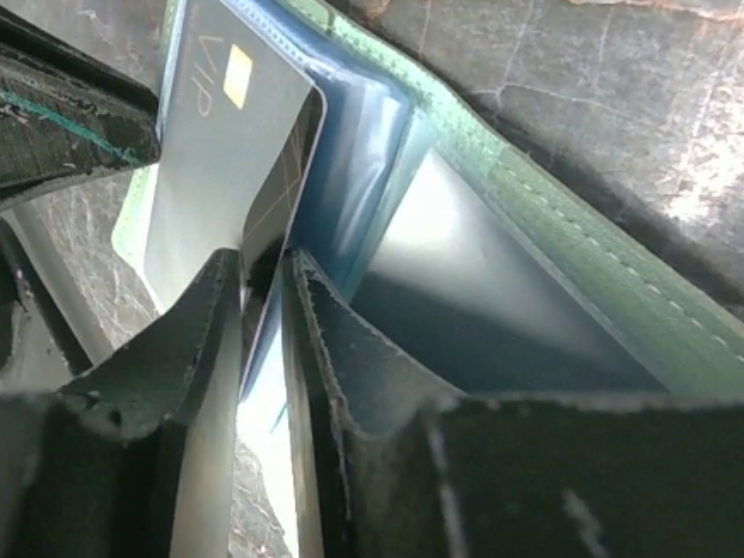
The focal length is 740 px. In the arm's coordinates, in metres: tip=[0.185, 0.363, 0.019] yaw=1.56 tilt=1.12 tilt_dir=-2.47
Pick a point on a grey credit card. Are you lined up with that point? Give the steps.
Grey credit card: pixel (243, 111)
Where the gripper would land if lowered straight down: (302, 256)
Offset right in the image ~ -0.010 m
Offset up in the image ~ 0.030 m
Image right, in the arm's axes = (cos(yaw), sin(yaw)) = (cos(1.56), sin(1.56)) = (0.011, 1.000)
Image up, in the arm's axes = (-sin(yaw), cos(yaw)) = (-1.000, 0.011)
Move = offset right * image right + offset up * image up = -0.010 * (0.011, 1.000) + 0.030 * (-1.000, 0.011) = (-0.030, -0.010) m
Target = tip + move = (0.185, 0.363) + (-0.030, -0.010) = (0.155, 0.353) m
Distance to move = sqrt((-0.030)**2 + (-0.010)**2) = 0.032 m
Lined up (within 0.02 m)? 0.032 >= 0.02, so no
